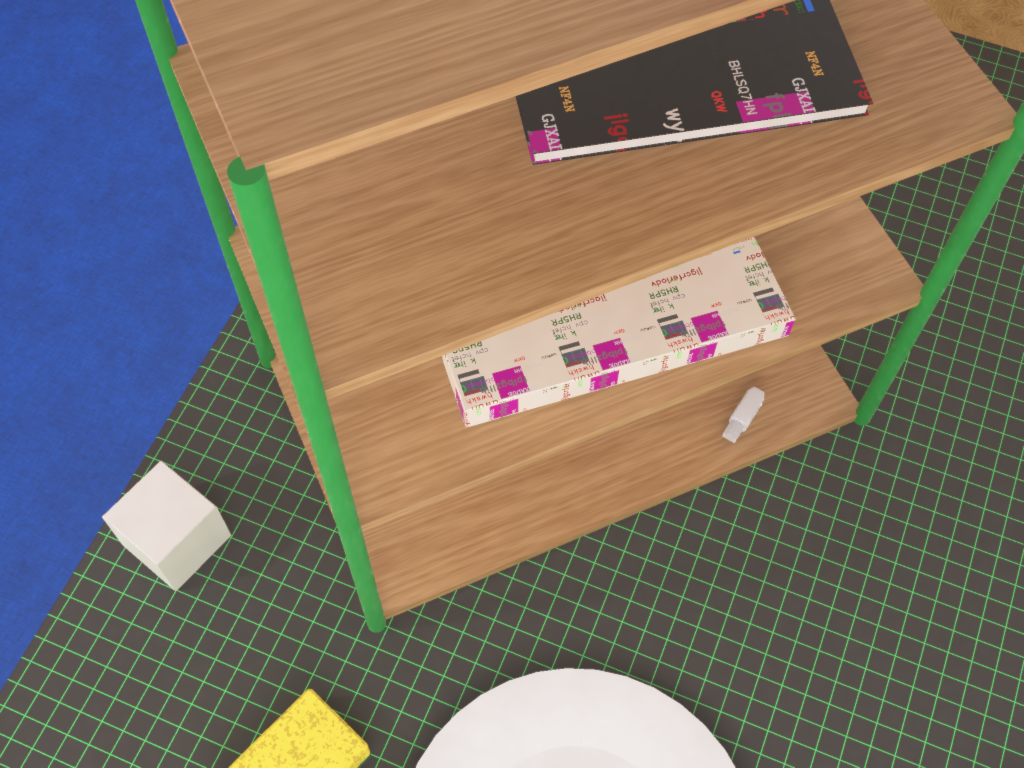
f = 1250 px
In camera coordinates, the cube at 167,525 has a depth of 36.9 inches.
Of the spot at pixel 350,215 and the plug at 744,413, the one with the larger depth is the plug at 744,413.
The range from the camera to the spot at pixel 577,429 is 32.7 inches.
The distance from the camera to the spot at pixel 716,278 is 33.8 inches.
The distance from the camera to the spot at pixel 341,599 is 38.4 inches.
